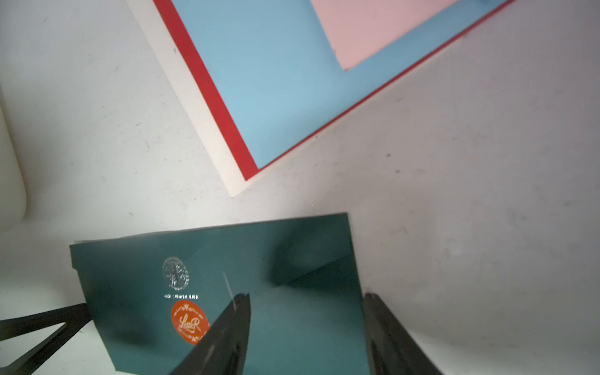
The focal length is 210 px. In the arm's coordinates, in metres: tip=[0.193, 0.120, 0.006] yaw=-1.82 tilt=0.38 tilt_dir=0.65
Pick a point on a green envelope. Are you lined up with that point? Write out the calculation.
Green envelope: pixel (292, 260)
Going straight down, the gripper lands at: (305, 299)
Offset right in the image ≈ -0.006 m
Offset up in the image ≈ 0.018 m
Image right, in the arm's axes = (cos(yaw), sin(yaw)) = (cos(-1.82), sin(-1.82)) = (-0.247, -0.969)
Image up, in the arm's axes = (-sin(yaw), cos(yaw)) = (0.969, -0.247)
Move = offset right × image right + offset up × image up = -0.006 × (-0.247, -0.969) + 0.018 × (0.969, -0.247) = (0.019, 0.001) m
Target = tip + move = (0.193, 0.120) + (0.019, 0.001) = (0.212, 0.121) m
Length of the move = √(0.019² + 0.001²) = 0.019 m
Lined up (within 0.02 m)? 0.019 < 0.02, so yes
